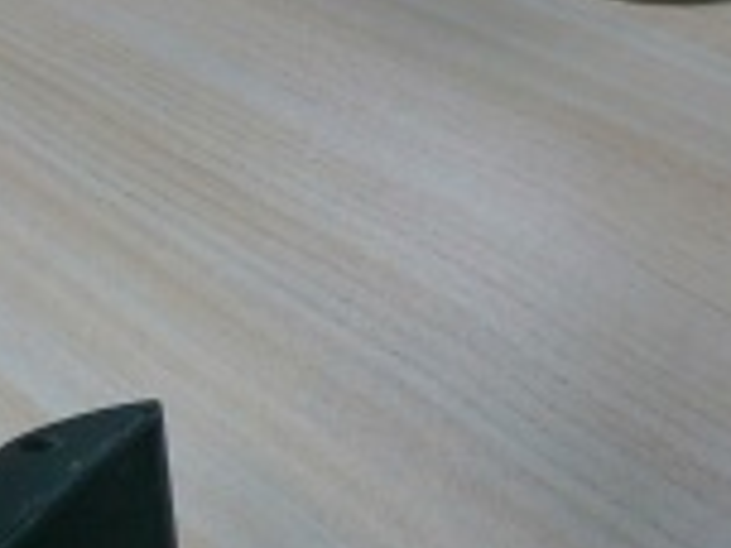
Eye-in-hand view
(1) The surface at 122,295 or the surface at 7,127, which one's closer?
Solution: the surface at 122,295
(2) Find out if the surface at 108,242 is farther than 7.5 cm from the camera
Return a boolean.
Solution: true
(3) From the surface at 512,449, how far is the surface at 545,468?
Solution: 0.5 cm
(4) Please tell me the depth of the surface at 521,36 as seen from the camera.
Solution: 17.1 cm
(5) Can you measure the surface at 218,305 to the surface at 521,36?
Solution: 6.6 cm
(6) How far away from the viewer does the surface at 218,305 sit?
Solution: 14.9 cm
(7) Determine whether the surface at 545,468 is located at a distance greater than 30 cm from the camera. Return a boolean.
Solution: false
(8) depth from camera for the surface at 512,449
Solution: 12.3 cm
